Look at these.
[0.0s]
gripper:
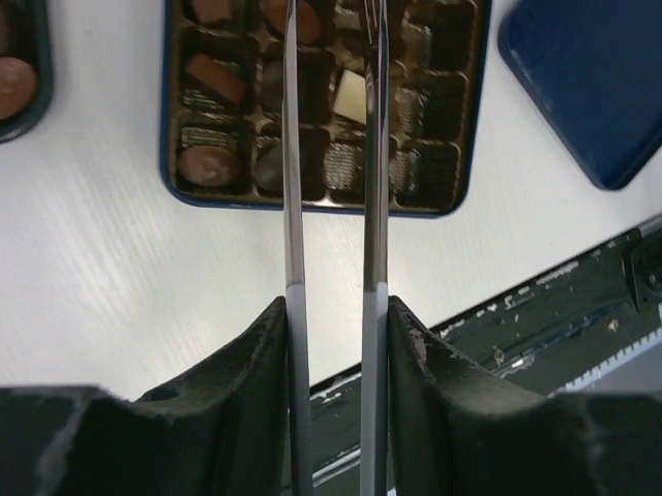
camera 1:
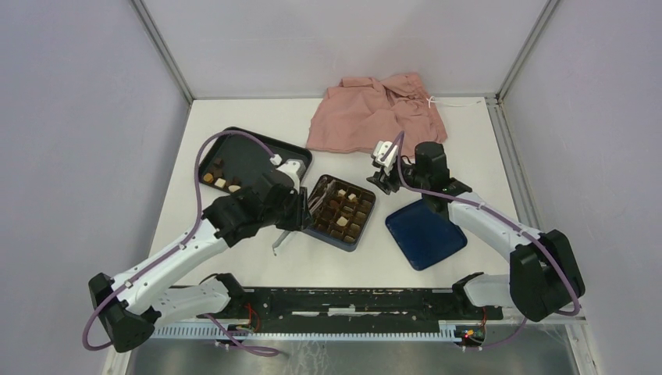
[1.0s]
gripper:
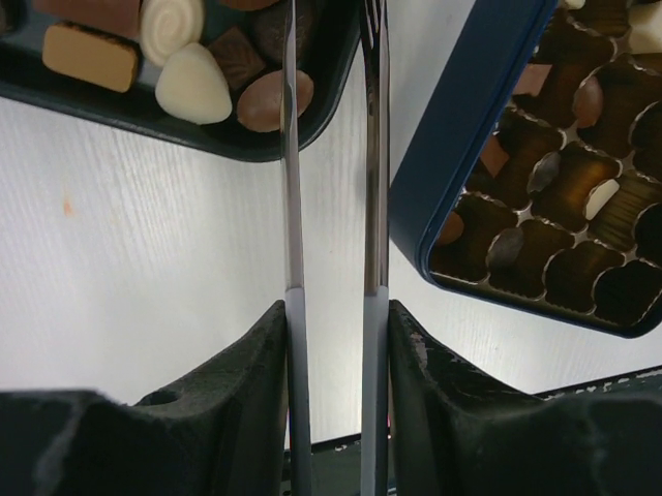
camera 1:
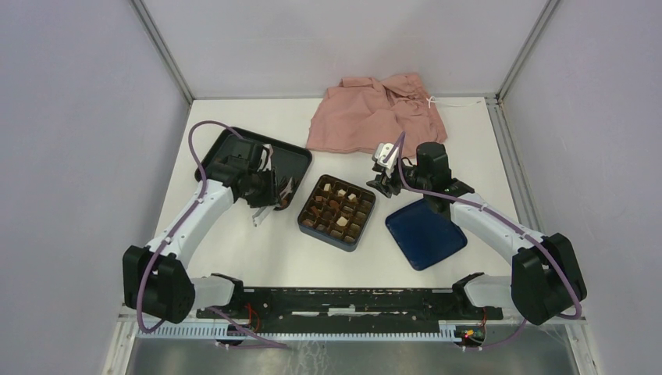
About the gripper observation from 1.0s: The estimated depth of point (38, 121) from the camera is 20.2 centimetres.
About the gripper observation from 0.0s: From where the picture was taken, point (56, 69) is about 25.5 centimetres away.
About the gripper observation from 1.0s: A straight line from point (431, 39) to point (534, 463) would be 22.6 centimetres long.
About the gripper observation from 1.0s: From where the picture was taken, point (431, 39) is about 22.4 centimetres away.
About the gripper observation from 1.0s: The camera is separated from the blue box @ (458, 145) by 20.0 centimetres.
